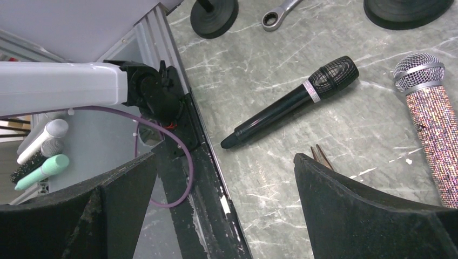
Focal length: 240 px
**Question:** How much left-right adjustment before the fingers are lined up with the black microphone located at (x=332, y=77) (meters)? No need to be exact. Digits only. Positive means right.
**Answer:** +0.14

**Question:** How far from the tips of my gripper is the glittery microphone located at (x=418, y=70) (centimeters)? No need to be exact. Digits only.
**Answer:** 27

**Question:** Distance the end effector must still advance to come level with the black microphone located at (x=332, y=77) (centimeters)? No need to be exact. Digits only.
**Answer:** 18

